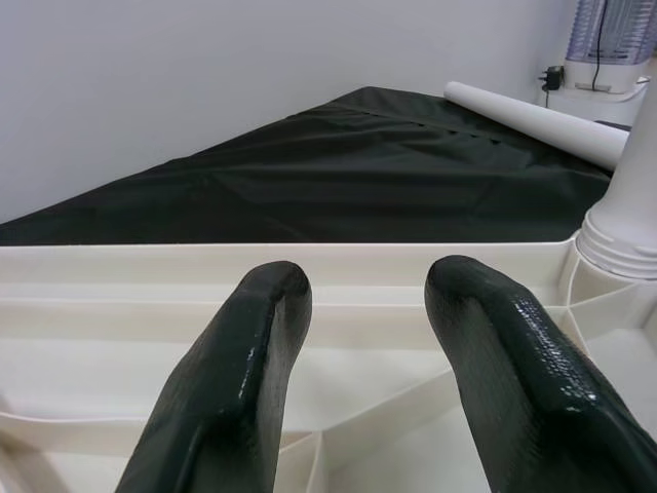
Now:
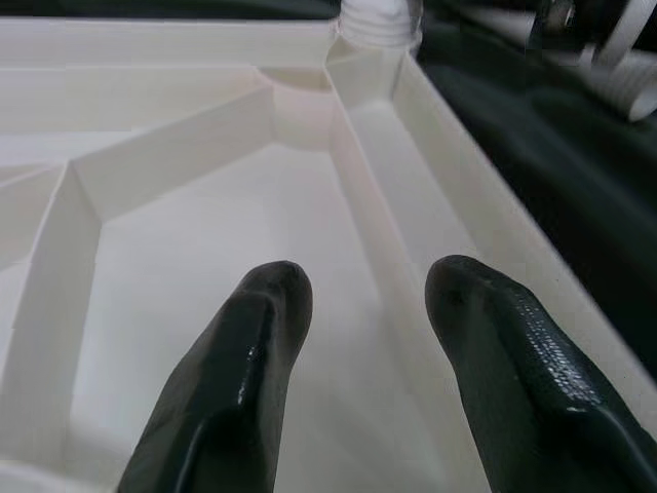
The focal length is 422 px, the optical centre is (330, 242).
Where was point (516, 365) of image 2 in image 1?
on the gripper
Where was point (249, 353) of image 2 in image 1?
on the gripper
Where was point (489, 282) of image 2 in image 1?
on the gripper
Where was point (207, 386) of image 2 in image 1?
on the gripper
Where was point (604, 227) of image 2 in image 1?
out of view
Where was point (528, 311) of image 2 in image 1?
on the gripper
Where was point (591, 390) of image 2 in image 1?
on the gripper
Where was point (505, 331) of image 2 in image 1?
on the gripper
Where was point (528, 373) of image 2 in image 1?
on the gripper
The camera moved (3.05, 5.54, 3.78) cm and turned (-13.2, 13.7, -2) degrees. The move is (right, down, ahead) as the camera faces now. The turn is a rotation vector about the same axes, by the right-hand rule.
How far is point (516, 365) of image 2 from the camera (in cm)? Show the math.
Match in image 1: it moves with the camera, so can't triangulate
Depth by eye ≈ 6.2 cm
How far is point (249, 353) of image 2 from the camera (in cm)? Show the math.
Match in image 1: it moves with the camera, so can't triangulate
Depth by eye ≈ 6.2 cm
